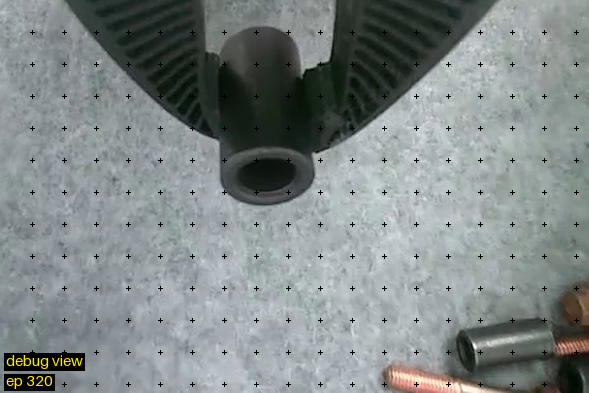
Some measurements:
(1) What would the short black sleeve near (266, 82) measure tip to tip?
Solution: 1.7 in
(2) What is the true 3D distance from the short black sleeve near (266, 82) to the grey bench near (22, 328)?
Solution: 6.9 in
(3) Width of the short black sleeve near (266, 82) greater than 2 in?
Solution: no
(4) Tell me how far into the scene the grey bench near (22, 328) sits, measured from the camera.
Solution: 9.6 in
